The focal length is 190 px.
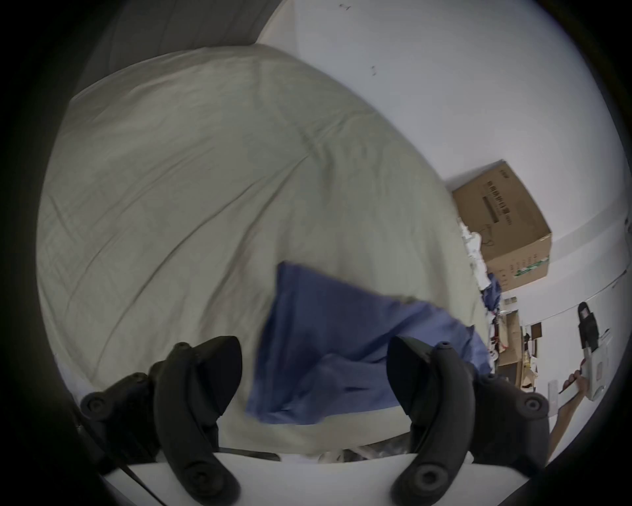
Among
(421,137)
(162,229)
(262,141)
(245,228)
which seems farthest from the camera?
(421,137)

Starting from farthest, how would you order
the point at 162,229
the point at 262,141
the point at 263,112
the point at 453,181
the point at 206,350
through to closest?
1. the point at 453,181
2. the point at 263,112
3. the point at 262,141
4. the point at 162,229
5. the point at 206,350

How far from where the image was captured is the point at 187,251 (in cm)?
12.6

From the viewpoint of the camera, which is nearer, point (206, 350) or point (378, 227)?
point (206, 350)

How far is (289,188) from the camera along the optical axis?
210 millimetres

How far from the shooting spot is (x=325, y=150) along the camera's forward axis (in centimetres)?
28.5

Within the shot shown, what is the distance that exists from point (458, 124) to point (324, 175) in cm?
106.5

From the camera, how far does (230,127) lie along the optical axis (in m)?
0.19

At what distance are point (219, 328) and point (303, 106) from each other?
418 mm

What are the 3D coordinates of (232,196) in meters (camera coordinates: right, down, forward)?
(-0.082, -0.056, 0.165)

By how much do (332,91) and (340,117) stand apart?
8.93 inches

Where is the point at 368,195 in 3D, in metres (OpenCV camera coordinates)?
(0.090, -0.101, 0.303)

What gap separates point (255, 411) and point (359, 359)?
116 millimetres

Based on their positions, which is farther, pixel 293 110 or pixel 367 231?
pixel 293 110

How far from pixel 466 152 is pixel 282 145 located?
120.6 cm

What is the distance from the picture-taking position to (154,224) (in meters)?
0.12

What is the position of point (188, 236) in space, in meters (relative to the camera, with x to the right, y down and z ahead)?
(-0.106, -0.014, 0.131)

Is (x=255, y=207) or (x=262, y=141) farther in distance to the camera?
(x=262, y=141)

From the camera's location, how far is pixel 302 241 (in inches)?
7.61

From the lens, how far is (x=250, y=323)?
0.14m

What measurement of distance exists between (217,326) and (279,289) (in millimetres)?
61

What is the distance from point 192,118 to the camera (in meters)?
0.16

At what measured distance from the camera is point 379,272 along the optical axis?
0.24 m
